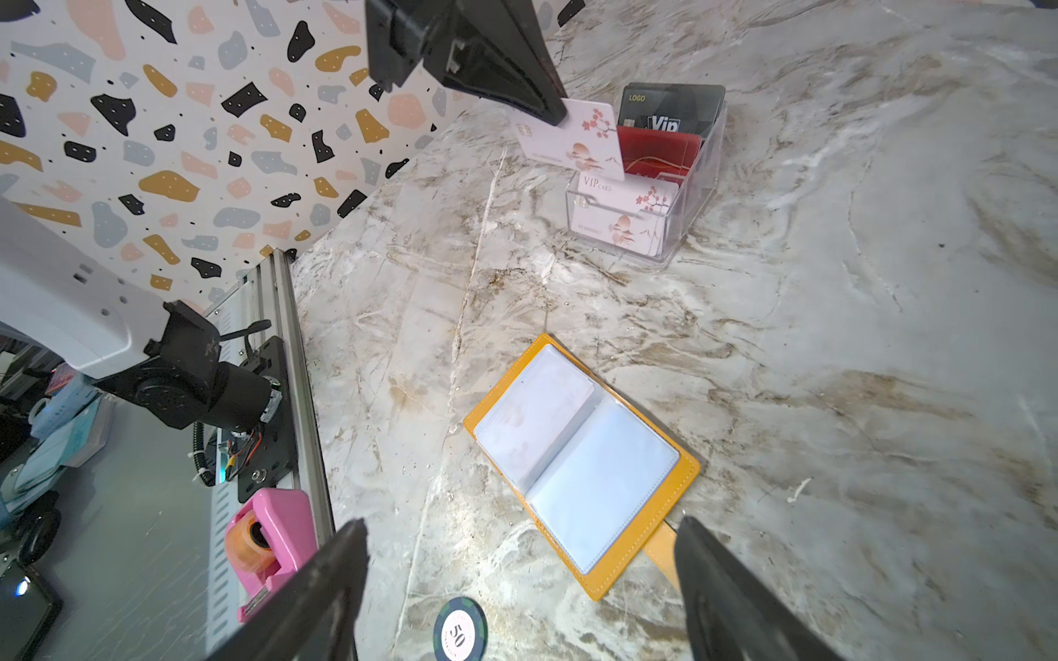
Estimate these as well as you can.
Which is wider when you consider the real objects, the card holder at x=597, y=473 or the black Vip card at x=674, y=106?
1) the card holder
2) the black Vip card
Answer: 1) the card holder
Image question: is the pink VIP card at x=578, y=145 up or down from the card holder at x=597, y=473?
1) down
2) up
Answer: 2) up
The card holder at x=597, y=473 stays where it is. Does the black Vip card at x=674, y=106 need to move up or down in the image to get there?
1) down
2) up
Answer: 1) down
